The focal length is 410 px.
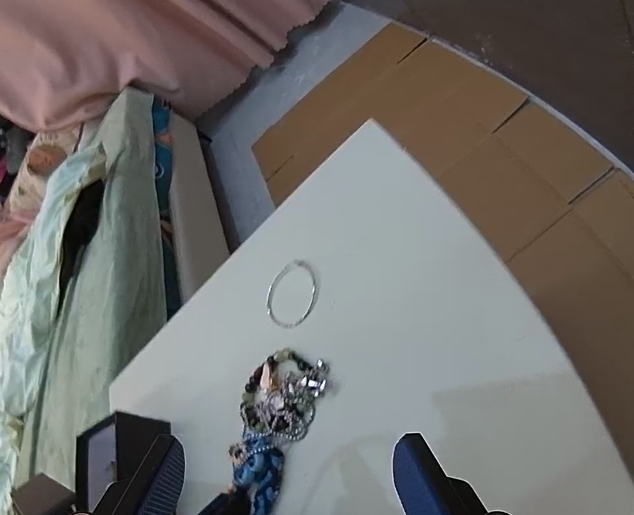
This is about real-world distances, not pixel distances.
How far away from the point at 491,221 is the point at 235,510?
2.117 feet

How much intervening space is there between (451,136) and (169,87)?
1133 mm

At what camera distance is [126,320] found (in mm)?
578

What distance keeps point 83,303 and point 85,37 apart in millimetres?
1160

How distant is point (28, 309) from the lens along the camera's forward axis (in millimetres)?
774

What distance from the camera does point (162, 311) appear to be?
0.66m

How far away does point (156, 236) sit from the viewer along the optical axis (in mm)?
810

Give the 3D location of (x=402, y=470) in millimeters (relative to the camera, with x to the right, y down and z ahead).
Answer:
(25, 57, 99)

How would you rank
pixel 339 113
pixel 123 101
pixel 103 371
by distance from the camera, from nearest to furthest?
pixel 103 371 < pixel 339 113 < pixel 123 101

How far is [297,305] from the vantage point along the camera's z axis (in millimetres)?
299

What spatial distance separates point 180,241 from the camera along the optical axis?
0.88 m

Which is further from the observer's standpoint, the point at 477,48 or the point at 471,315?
the point at 477,48

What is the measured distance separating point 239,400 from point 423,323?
0.522ft

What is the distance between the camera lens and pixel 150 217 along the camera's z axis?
2.761 feet

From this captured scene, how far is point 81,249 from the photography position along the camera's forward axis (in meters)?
0.80

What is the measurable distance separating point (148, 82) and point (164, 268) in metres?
1.02

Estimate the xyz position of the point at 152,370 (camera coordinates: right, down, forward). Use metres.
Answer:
(-0.177, 0.117, 0.401)

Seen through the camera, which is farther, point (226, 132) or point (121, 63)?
point (226, 132)

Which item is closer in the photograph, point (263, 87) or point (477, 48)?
point (477, 48)

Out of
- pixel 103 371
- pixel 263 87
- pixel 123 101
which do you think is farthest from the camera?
pixel 263 87

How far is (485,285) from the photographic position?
20.7 cm

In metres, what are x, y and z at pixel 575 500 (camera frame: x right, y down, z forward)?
(0.117, 0.098, 0.129)

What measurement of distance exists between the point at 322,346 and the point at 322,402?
3.8cm
